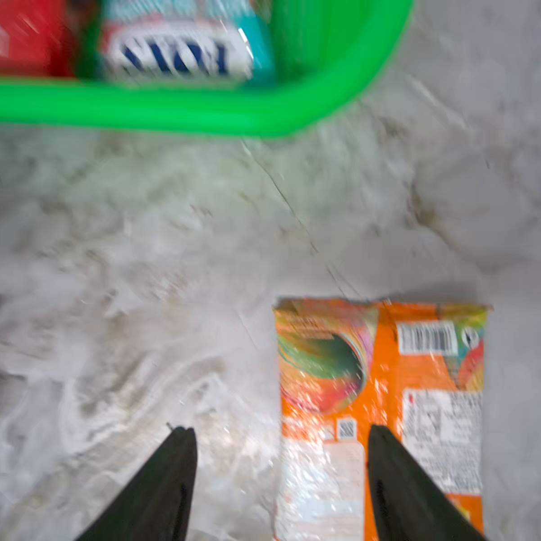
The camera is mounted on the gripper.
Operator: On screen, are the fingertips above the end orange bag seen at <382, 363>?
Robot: No.
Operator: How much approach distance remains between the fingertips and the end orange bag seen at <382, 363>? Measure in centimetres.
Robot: 8.1 cm in the pointing direction.
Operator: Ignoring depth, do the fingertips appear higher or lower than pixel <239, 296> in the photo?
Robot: In the photo, the fingertips appear lower than pixel <239, 296>.
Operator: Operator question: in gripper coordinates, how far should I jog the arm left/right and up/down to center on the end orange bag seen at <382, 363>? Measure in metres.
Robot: Move the gripper 0.061 m right and 0.044 m down.
